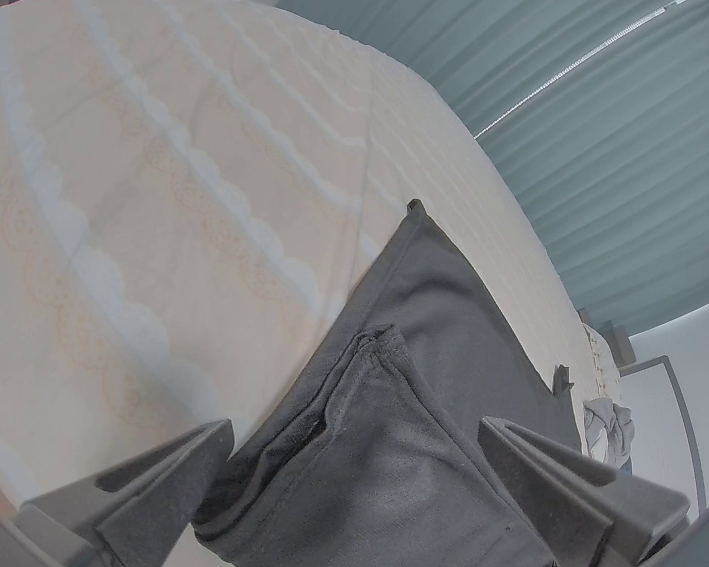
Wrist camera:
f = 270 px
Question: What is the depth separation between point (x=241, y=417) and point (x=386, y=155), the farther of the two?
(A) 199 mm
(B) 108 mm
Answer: (A) 199 mm

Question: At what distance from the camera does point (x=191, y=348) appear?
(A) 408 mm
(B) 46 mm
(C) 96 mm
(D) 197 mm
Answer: (C) 96 mm

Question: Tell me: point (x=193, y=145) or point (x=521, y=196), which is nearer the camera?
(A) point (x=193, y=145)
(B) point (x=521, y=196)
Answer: (A) point (x=193, y=145)

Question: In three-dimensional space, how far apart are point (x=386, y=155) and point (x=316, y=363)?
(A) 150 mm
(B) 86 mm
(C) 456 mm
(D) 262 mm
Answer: (D) 262 mm

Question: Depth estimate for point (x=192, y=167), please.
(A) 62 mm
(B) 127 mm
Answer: (B) 127 mm

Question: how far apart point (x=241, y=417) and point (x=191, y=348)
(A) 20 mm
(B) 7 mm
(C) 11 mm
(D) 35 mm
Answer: (D) 35 mm

